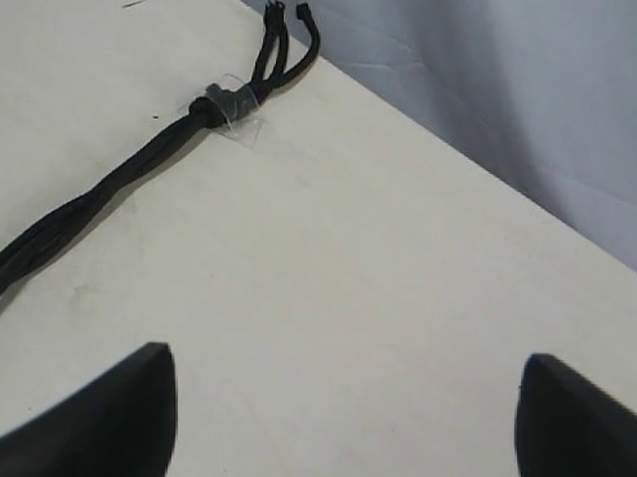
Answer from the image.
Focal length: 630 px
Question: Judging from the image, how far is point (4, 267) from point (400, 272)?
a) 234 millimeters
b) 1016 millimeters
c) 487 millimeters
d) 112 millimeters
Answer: a) 234 millimeters

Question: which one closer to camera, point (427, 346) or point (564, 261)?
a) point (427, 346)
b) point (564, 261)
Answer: a) point (427, 346)

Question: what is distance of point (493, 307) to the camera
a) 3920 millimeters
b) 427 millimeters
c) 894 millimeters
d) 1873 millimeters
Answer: b) 427 millimeters

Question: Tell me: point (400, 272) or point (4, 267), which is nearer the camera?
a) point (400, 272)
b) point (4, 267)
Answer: b) point (4, 267)

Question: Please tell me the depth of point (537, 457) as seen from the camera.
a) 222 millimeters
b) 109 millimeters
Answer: b) 109 millimeters

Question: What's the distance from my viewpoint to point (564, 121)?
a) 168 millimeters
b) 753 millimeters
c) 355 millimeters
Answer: b) 753 millimeters

